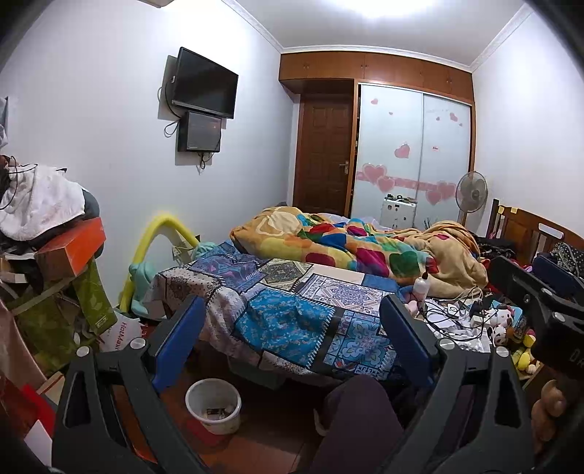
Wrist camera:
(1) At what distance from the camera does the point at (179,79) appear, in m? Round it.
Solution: 1.02 metres
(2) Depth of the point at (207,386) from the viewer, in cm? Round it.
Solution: 61 centimetres
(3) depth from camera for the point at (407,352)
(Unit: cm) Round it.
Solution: 9 centimetres
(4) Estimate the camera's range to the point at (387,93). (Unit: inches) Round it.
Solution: 81 inches
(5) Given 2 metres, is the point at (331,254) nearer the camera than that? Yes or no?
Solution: yes
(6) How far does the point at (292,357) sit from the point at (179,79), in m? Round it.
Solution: 1.57 metres
